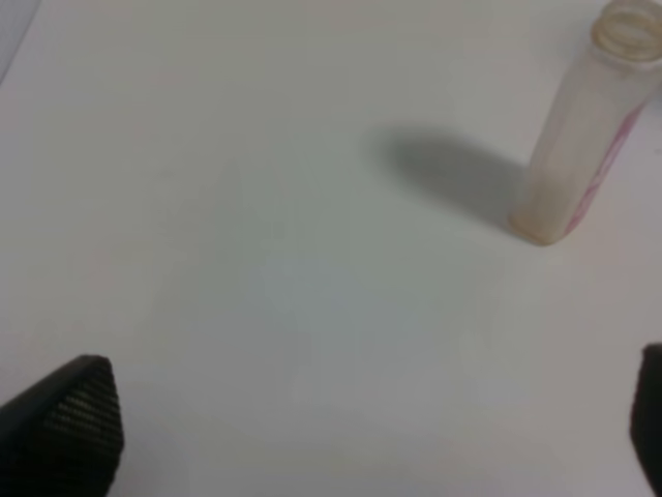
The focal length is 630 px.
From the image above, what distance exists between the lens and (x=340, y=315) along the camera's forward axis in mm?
391

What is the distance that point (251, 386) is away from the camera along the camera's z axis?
0.360 meters

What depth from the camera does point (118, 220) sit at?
437 millimetres

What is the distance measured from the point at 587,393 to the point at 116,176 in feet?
1.133

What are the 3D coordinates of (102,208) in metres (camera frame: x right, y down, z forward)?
(-0.159, -0.025, 0.443)

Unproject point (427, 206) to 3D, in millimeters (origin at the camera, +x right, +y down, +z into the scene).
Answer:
(70, -27, 449)

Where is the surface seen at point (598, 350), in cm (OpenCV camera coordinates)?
(16.0, 6.3, 37.9)

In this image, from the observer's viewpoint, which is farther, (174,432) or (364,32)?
(364,32)

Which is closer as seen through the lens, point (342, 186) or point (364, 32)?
point (342, 186)

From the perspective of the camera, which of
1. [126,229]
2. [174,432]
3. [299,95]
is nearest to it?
[174,432]

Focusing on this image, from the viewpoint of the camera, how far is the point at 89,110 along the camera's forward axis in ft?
1.652

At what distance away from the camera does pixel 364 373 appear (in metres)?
0.367

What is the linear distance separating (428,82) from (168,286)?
0.912ft

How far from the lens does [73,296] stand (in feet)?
1.305

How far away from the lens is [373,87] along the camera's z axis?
0.525m

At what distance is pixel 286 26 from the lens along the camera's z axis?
22.63 inches

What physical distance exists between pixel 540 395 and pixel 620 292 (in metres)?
0.097

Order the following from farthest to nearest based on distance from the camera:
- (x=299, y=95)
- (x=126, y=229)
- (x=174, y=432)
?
(x=299, y=95) > (x=126, y=229) > (x=174, y=432)

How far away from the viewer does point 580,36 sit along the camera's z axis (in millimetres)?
570

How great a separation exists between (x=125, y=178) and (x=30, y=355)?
5.77 inches

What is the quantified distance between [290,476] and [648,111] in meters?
0.406

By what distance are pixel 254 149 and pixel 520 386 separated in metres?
0.255

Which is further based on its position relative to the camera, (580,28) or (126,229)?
(580,28)
